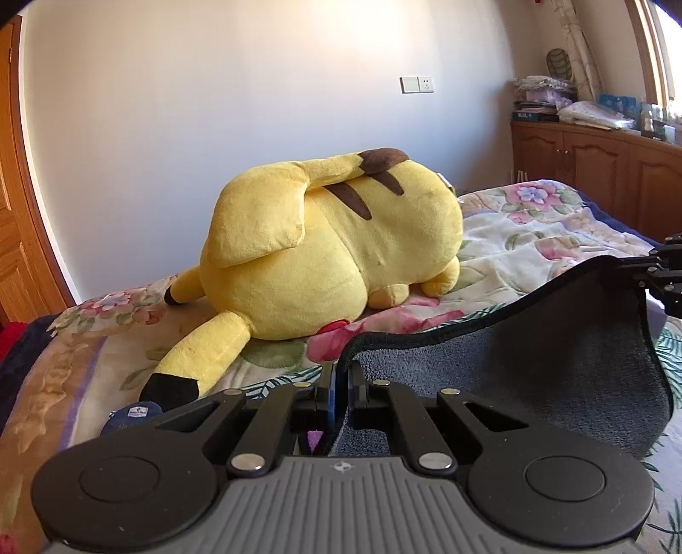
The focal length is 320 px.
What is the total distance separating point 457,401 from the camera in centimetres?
8.6

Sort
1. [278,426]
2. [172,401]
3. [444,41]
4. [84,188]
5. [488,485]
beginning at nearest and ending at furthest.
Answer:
[488,485] → [278,426] → [172,401] → [84,188] → [444,41]

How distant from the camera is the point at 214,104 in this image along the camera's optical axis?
1.030m

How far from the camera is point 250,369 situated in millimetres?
337

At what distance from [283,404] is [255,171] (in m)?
0.333

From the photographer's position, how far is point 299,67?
104.9 cm

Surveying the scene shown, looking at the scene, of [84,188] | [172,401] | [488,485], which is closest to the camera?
[488,485]

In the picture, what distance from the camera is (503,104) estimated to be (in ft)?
4.257

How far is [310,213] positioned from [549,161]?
57.01 inches

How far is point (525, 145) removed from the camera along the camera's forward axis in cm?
132.6

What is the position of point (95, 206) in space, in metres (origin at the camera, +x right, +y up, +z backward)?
(-1.100, 0.391, -1.043)

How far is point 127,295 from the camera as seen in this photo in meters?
0.566

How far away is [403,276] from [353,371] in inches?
11.89

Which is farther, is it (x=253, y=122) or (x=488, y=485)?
(x=253, y=122)

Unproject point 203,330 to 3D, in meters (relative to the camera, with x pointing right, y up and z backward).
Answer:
(-0.153, -0.039, -0.322)

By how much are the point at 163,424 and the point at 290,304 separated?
287 millimetres

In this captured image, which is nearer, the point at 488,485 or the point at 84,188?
the point at 488,485

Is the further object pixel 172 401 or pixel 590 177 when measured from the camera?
pixel 590 177

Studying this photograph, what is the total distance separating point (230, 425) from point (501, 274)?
1.518 feet

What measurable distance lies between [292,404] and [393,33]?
5.115 ft

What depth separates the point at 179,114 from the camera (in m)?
1.002

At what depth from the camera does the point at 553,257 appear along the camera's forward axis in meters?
0.472

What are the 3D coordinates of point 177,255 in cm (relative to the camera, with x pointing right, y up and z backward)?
(-73.5, 17.8, -126.4)
